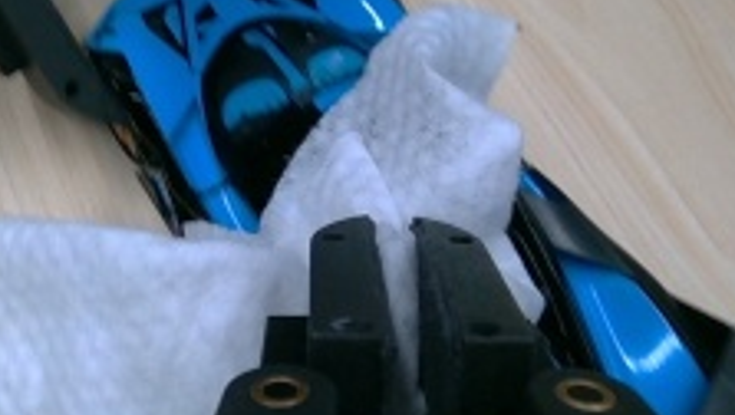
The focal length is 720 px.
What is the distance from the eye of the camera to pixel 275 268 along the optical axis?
3.74 inches

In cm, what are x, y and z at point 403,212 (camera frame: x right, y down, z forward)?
(0.5, 0.1, 9.9)

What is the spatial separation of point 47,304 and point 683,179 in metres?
0.149

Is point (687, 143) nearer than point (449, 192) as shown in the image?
No

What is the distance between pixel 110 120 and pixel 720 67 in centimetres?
16.0

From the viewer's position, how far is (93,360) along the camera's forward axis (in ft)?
0.296

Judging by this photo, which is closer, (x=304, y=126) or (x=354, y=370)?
(x=354, y=370)

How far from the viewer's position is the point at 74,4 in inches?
6.73

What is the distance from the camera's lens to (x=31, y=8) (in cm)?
12.8

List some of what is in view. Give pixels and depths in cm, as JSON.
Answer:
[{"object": "white wipe", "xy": [100, 324], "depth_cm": 9.1}]

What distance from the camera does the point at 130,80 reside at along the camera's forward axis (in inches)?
5.44

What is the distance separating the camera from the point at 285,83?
5.60 inches

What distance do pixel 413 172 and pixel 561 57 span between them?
0.107 meters

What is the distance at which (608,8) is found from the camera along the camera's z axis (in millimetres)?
204

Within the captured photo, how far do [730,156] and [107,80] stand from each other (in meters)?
0.150

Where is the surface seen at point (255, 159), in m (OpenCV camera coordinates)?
(-0.021, -0.009, 0.134)

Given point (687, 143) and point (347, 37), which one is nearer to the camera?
point (347, 37)

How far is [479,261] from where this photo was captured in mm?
80
